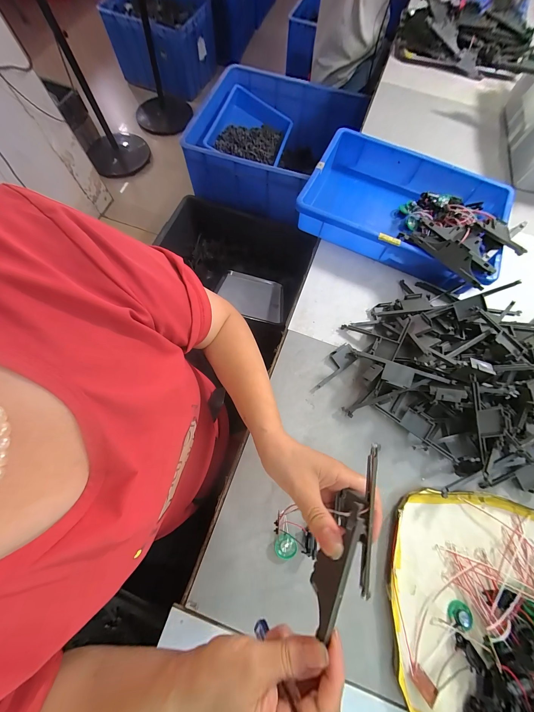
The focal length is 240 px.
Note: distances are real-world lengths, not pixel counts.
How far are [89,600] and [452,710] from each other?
41.8 centimetres

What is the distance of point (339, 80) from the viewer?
1.034 metres

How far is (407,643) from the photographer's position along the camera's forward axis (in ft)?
0.971

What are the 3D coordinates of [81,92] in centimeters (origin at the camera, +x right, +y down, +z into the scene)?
(-108.7, -154.1, 142.5)

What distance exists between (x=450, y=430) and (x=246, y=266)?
34.12 inches

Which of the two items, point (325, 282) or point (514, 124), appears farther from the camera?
point (514, 124)

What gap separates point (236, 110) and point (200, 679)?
145.1 cm

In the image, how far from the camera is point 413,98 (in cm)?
67.9

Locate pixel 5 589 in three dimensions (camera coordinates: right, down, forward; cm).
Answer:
(-15.8, 14.1, 14.7)

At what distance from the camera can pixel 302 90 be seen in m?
0.920

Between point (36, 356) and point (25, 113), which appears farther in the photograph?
point (25, 113)

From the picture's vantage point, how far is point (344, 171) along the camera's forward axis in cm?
55.9

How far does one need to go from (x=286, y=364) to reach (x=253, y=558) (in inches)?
10.56

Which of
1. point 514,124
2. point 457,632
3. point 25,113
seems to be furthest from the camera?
point 25,113

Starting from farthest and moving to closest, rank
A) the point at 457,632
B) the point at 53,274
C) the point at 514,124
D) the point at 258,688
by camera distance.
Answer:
the point at 514,124 → the point at 457,632 → the point at 258,688 → the point at 53,274

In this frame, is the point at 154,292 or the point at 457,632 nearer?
the point at 154,292

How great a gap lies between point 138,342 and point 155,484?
5.01 inches

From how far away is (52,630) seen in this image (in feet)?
0.583

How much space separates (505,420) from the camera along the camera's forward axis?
32.0cm

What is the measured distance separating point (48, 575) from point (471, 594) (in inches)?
18.06

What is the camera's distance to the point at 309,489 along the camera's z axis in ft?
0.717

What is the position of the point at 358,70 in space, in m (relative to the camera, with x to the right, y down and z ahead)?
(0.382, -1.194, 1.017)

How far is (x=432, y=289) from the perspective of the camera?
455 millimetres
